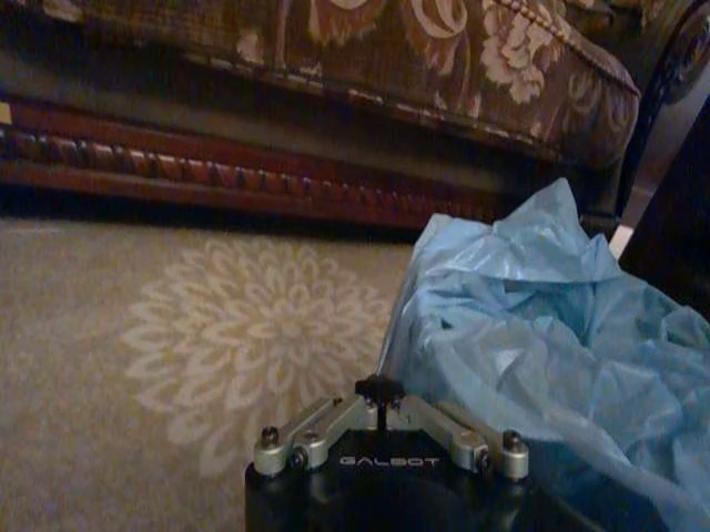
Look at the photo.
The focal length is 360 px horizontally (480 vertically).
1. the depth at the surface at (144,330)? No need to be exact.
About 48 cm
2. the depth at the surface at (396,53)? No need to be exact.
About 55 cm
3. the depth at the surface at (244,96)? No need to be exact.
About 56 cm
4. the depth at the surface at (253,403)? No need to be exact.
About 46 cm
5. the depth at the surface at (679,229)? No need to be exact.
About 53 cm
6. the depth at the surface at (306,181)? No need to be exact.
About 66 cm
